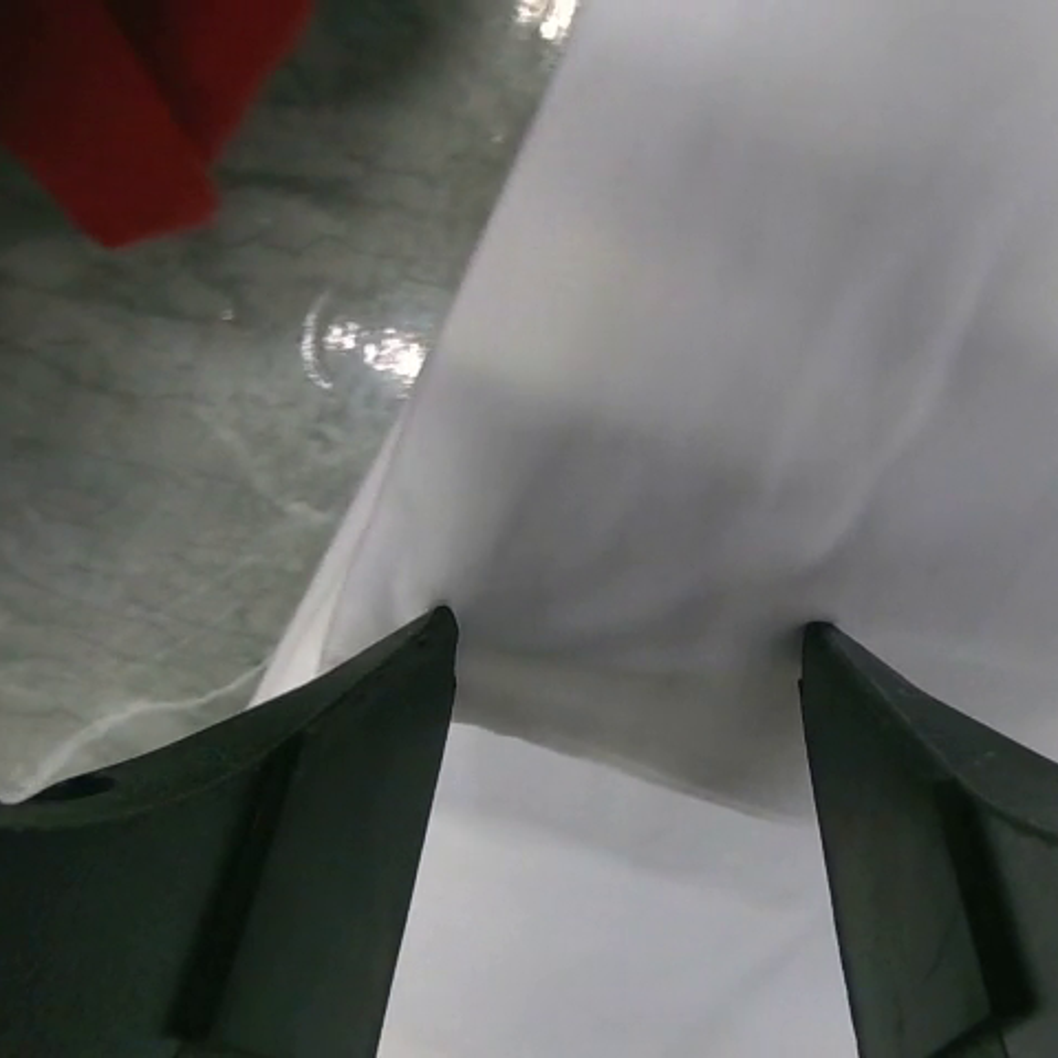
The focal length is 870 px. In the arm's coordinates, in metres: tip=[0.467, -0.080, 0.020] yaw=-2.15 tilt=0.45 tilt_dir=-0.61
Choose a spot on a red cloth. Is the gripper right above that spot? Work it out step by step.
Red cloth: pixel (117, 98)
Where the gripper would land: (627, 619)
Error right in the picture ~ -0.042 m
Error up in the picture ~ 0.082 m
Picture right, in the arm's axes = (cos(yaw), sin(yaw)) = (cos(-2.15), sin(-2.15)) = (-0.547, -0.837)
Picture up, in the arm's axes = (-sin(yaw), cos(yaw)) = (0.837, -0.547)
Move = error right * picture right + error up * picture up = -0.042 * (-0.547, -0.837) + 0.082 * (0.837, -0.547) = (0.092, -0.010) m
New position = tip + move = (0.467, -0.080) + (0.092, -0.010) = (0.559, -0.090) m
Length of the move = sqrt(0.092**2 + (-0.010)**2) = 0.093 m
Lined up (within 0.02 m)? 0.093 >= 0.02, so no
